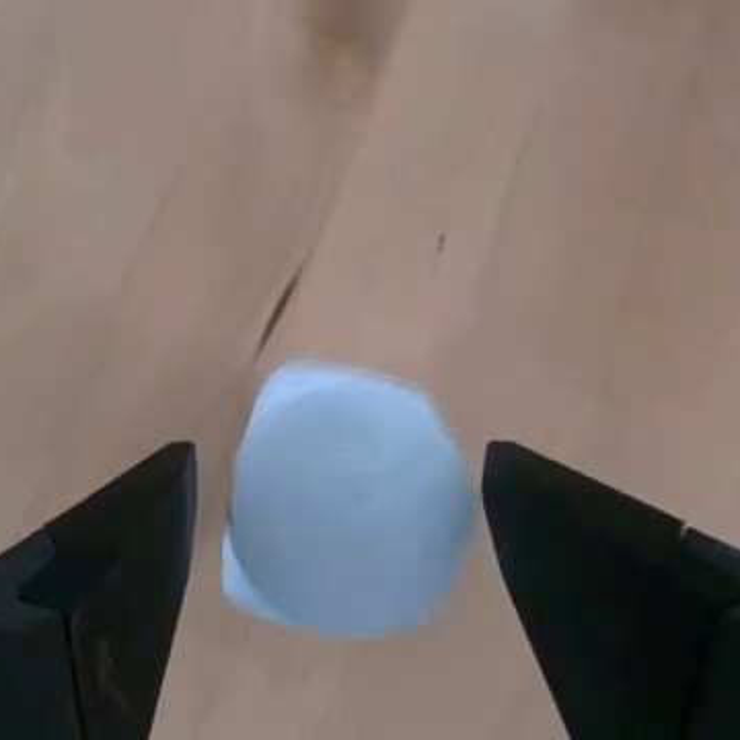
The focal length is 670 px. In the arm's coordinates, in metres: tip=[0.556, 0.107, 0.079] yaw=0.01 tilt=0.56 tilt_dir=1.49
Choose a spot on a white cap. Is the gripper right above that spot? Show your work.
White cap: pixel (346, 494)
Where the gripper would land: (350, 483)
Error right in the image ≈ 0.000 m
Error up in the image ≈ -0.002 m
Image right, in the arm's axes = (cos(yaw), sin(yaw)) = (cos(0.01), sin(0.01)) = (1.000, 0.010)
Image up, in the arm's axes = (-sin(yaw), cos(yaw)) = (-0.010, 1.000)
Move = error right × image right + error up × image up = 0.000 × (1.000, 0.010) + (-0.002) × (-0.010, 1.000) = (0.000, -0.002) m
New position = tip + move = (0.556, 0.107) + (0.000, -0.002) = (0.556, 0.105) m
Distance to move = √(0.000² + (-0.002)²) = 0.002 m
Lined up (within 0.02 m)? 0.002 < 0.02, so yes
